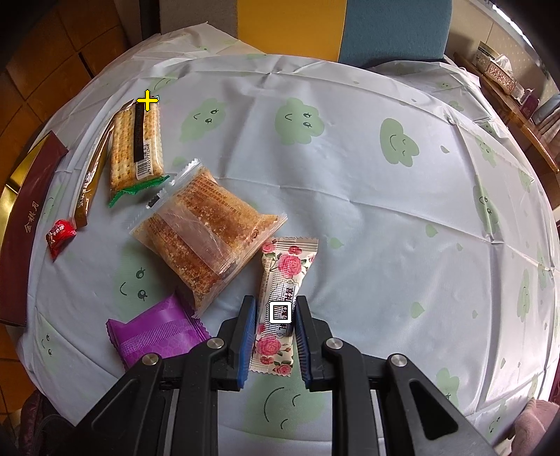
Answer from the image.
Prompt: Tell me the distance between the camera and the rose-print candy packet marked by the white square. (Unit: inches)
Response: Maybe 4.3 inches.

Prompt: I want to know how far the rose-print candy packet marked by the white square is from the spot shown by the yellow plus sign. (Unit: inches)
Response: My estimate is 8.5 inches.

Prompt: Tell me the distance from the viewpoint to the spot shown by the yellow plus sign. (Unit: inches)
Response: Roughly 5.6 inches.

